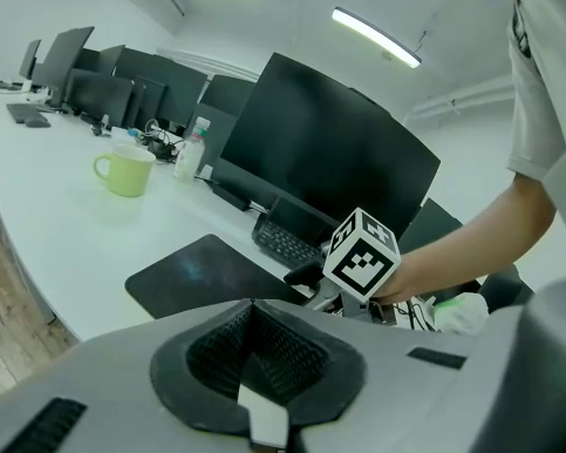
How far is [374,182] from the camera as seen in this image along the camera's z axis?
426 mm

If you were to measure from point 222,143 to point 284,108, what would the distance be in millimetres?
294

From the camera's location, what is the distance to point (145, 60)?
0.519 meters

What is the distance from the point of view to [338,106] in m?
0.369

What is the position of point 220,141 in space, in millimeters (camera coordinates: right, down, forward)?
(-214, -304, 558)

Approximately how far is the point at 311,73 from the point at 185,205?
44.6cm

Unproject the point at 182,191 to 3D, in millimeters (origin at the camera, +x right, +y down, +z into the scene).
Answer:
(-276, -94, 430)

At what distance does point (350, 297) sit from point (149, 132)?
3.569 feet

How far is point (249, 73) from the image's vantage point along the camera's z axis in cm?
232.9

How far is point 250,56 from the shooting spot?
241.9 centimetres

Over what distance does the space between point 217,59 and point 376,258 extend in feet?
12.136

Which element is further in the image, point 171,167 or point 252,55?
point 252,55

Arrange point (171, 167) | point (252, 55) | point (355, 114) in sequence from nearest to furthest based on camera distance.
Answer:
point (355, 114), point (171, 167), point (252, 55)

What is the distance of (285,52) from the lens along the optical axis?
237.1 cm

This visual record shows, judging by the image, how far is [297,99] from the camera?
0.363m

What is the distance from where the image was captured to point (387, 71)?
7.682ft

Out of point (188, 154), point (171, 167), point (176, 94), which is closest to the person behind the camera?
point (188, 154)

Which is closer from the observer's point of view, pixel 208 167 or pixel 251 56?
pixel 208 167

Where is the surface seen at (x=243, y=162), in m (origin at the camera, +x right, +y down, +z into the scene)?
(-0.095, -0.157, 0.405)

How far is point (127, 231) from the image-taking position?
21.3 centimetres

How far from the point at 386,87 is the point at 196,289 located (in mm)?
3965

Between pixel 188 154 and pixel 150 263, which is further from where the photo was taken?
pixel 188 154

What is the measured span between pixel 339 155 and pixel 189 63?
13.553 feet
